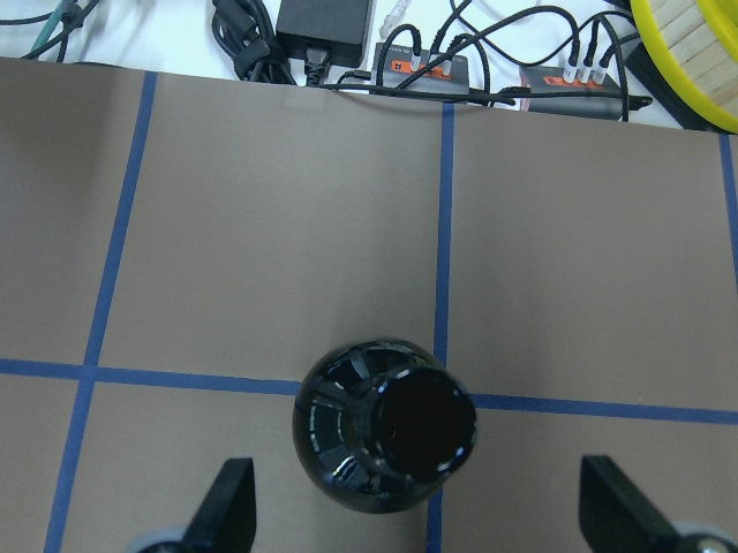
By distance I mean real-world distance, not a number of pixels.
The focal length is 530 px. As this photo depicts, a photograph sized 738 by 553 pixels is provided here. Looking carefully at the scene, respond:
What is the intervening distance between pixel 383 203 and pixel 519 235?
0.108 metres

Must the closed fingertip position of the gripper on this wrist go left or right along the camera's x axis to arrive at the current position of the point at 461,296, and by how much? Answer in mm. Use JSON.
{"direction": "right", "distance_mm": 53}

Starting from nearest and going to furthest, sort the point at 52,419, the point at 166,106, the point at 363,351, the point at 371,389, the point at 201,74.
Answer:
the point at 371,389 < the point at 363,351 < the point at 52,419 < the point at 166,106 < the point at 201,74

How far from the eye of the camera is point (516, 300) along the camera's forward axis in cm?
40.0

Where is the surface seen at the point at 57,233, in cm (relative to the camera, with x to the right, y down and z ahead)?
(-22.7, -3.0, 38.1)

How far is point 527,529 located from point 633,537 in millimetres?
271

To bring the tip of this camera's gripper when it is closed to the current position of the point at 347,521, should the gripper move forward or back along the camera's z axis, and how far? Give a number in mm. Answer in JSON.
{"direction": "forward", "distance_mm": 188}

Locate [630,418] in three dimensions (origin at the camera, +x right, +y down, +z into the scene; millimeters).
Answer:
(185, 103, 384)

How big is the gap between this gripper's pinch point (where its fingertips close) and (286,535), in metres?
0.222

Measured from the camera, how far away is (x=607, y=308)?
0.405m

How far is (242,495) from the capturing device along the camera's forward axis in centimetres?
13.3

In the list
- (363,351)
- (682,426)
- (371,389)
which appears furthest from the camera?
(682,426)

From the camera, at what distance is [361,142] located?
0.422 m

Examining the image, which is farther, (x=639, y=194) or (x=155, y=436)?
(x=639, y=194)

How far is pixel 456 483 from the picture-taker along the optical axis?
14.22 inches

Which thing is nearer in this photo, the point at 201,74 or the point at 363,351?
the point at 363,351

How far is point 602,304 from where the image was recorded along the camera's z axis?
0.405 m

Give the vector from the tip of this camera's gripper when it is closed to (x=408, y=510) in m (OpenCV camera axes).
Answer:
(0.011, 0.098, 0.193)

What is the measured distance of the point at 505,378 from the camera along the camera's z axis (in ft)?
1.258

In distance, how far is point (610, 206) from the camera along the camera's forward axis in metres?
0.428

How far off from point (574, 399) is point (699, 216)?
189mm

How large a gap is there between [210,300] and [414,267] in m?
0.150

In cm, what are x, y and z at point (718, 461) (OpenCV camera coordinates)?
(24.8, 13.4, 38.1)

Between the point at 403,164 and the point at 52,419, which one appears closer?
the point at 52,419

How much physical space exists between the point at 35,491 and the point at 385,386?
321 mm

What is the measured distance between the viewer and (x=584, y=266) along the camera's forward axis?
41.2 centimetres
